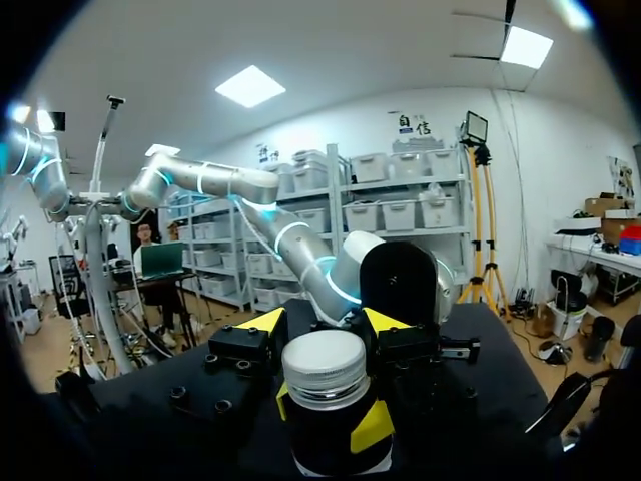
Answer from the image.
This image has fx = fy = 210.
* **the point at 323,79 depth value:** 1.81 metres
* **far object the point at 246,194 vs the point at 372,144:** the point at 372,144
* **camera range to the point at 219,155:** 3.22 metres
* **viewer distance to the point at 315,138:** 2.45 metres
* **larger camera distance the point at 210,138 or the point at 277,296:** the point at 210,138
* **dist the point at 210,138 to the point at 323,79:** 2.06 metres
